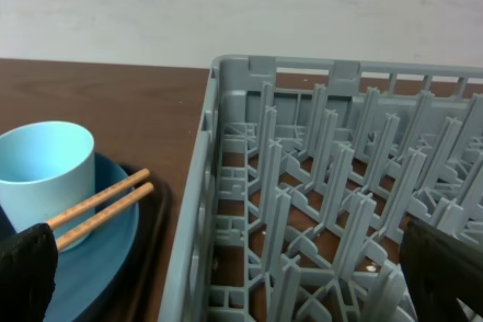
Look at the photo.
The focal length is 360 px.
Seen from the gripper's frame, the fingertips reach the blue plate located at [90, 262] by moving 10.1 cm to the left, 14.0 cm down and 13.2 cm forward.
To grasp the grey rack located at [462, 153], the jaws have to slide right.
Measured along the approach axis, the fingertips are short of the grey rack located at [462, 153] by 27.1 cm.
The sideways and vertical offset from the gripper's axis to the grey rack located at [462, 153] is 26.6 cm to the right and 12.2 cm down.
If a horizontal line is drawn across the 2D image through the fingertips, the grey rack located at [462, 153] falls above it.
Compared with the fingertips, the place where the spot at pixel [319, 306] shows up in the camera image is lower.
